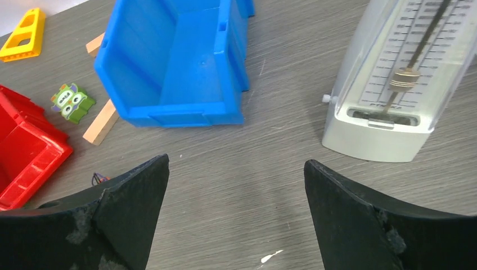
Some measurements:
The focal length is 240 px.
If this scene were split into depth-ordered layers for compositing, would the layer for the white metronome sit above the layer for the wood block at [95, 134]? yes
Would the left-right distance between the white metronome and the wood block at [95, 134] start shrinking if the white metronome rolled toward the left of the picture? yes
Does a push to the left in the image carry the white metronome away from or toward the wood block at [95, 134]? toward
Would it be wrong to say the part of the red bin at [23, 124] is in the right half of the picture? yes
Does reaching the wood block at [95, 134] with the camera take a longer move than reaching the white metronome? yes
